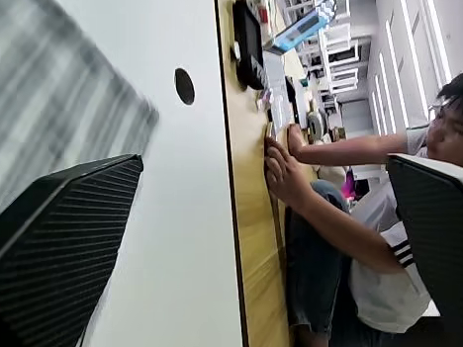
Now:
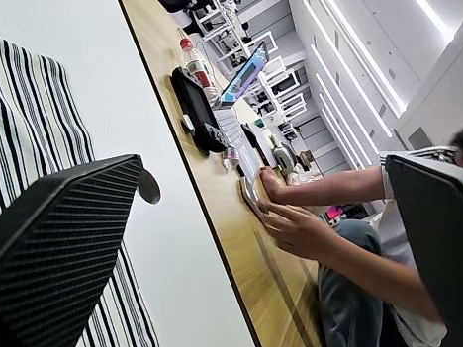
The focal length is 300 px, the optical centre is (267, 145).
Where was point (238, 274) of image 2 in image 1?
[240, 197]
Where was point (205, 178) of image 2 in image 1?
[236, 109]
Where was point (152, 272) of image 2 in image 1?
[170, 159]
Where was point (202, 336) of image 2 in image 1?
[194, 226]
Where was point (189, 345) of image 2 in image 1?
[182, 227]
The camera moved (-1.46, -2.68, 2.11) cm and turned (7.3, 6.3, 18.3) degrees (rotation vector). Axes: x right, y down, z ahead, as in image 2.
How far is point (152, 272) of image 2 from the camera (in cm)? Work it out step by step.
In image 1: (170, 159)
Lens distortion: small
With the camera's turn undone = (170, 159) rotated by (-7.3, -6.3, -18.3) degrees = (146, 236)
Shift in y = 236 - 272 = -36 px
Pixels from centre = 236 - 145 = 91 px
Depth = (focal length * move down - pixels from centre * move ahead) / shift = (300 * (-2.68) - 91 * 2.11) / (-36) = (-804 - 192.01) / (-36) = -996.01 / (-36) = 27.7 cm
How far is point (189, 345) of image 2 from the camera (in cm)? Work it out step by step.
In image 1: (182, 227)
Lens distortion: small
With the camera's turn undone = (182, 227) rotated by (-7.3, -6.3, -18.3) degrees = (180, 303)
Shift in y = 303 - 345 = -42 px
Pixels from centre = 303 - 145 = 158 px
Depth = (focal length * move down - pixels from centre * move ahead) / shift = (300 * (-2.68) - 158 * 2.11) / (-42) = (-804 - 333.38) / (-42) = -1137.38 / (-42) = 27.1 cm
